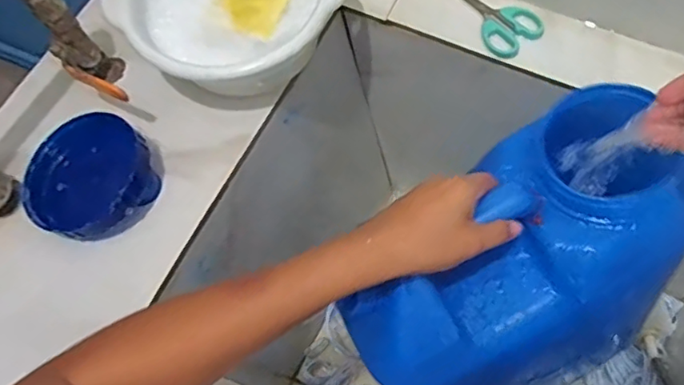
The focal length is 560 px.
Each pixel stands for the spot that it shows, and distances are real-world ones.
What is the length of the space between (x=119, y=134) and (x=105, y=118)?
19mm

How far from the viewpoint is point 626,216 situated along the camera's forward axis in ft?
1.354

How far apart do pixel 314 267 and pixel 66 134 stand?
0.358m

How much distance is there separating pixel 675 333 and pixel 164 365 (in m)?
0.779

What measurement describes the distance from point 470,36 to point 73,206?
1.465 ft

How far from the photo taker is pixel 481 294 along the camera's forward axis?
45.6cm

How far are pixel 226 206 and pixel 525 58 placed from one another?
14.52 inches

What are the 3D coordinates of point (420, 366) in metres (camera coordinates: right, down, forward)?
(0.061, 0.134, 0.421)

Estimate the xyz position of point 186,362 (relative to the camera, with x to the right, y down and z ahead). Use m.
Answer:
(-0.096, 0.108, 0.363)

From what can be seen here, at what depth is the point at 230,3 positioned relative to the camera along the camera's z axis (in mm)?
621

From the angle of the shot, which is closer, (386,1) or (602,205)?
(602,205)

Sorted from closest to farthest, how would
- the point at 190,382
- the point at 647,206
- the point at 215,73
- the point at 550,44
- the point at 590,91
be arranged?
the point at 190,382 → the point at 647,206 → the point at 590,91 → the point at 215,73 → the point at 550,44

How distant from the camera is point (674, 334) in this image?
80.4cm

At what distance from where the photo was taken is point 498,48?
0.606m

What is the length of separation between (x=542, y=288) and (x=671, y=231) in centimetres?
11.6

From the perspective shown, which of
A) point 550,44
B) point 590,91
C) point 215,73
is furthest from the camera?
point 550,44

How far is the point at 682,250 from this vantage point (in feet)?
1.481

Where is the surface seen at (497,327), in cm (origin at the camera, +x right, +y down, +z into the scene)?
(12.8, 11.1, 44.3)

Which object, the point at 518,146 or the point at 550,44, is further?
the point at 550,44

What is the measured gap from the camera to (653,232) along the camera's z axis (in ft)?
1.382

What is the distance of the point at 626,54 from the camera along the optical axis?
58.1 centimetres

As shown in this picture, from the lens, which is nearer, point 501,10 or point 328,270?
point 328,270

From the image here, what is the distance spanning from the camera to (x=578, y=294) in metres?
0.435
